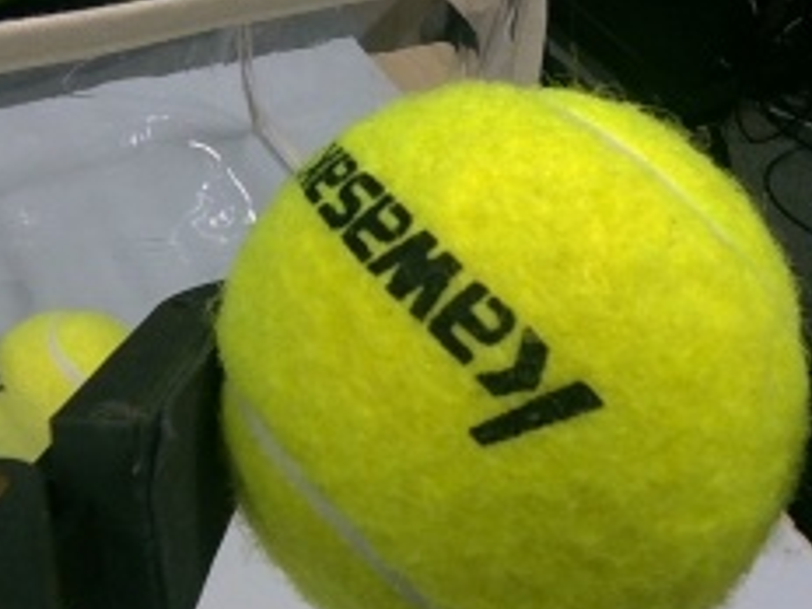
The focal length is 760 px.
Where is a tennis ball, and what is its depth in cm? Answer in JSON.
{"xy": [519, 411], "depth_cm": 6.5}
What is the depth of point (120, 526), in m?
0.068
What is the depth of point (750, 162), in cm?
162.3
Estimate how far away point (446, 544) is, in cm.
6.7
